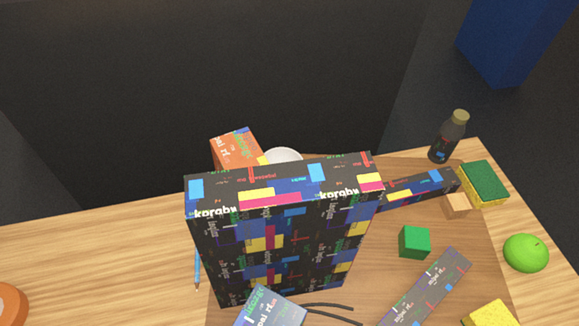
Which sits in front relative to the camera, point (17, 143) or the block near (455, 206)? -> the block near (455, 206)
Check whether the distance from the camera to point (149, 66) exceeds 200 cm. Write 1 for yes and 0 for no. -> 0
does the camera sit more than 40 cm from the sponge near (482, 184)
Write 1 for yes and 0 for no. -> 1
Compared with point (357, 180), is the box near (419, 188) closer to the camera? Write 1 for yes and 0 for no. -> 0
